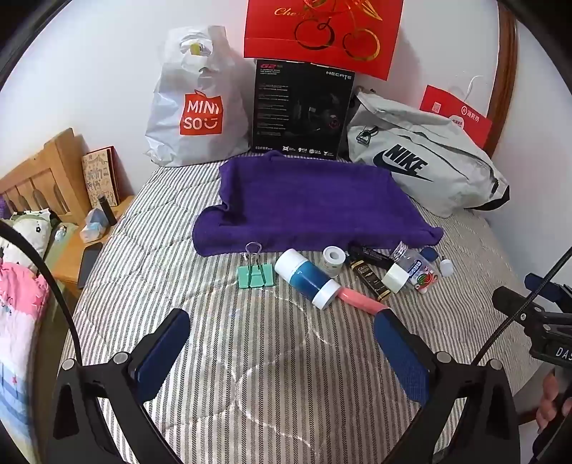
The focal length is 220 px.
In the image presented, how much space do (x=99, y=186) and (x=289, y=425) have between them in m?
0.850

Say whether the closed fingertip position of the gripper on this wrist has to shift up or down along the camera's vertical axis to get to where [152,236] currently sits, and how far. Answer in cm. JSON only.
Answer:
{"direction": "up", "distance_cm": 5.3}

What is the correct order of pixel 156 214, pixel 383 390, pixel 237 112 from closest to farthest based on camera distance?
1. pixel 383 390
2. pixel 156 214
3. pixel 237 112

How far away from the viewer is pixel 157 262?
0.268 metres

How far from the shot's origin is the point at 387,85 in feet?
1.346

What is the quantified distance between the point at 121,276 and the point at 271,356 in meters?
0.228

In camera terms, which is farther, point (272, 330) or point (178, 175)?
point (178, 175)

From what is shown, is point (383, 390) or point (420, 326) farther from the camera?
point (420, 326)

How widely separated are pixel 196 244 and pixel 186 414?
7.92 inches

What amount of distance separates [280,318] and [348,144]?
0.451 m

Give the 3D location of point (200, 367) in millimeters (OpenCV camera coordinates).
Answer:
(-83, 121, 187)

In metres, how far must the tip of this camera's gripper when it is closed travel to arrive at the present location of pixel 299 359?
0.109

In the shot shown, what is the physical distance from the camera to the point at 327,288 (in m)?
0.226

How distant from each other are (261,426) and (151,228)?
31.7cm

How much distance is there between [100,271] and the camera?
0.244m

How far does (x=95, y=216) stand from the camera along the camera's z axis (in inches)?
19.13

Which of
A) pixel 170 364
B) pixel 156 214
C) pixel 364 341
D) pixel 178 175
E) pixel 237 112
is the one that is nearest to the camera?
pixel 170 364

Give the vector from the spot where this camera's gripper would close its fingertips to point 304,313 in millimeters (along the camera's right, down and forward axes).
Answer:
(25, 39, 110)

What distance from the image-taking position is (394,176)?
0.426 meters

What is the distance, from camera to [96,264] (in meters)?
0.251

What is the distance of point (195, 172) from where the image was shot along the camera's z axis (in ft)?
1.386

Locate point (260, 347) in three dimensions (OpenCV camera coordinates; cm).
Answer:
(-2.3, 10.2, 20.8)

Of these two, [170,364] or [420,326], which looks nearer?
[170,364]

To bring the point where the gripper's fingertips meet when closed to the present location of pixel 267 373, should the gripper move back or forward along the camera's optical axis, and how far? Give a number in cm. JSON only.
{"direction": "forward", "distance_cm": 6.0}

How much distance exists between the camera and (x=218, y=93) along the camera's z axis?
0.306 meters

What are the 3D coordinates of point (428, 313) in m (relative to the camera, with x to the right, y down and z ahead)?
(0.200, 0.090, 0.244)

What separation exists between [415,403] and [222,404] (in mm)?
207
